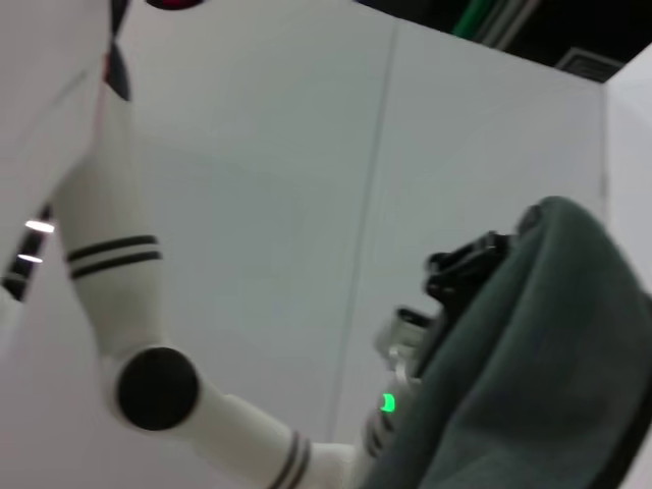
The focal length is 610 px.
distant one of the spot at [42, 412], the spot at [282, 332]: The spot at [282, 332].
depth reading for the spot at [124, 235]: 0.50 m.
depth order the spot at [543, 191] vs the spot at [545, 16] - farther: The spot at [545, 16].
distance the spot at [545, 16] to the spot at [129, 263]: 2.39 m.
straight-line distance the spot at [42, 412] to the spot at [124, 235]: 0.33 m.
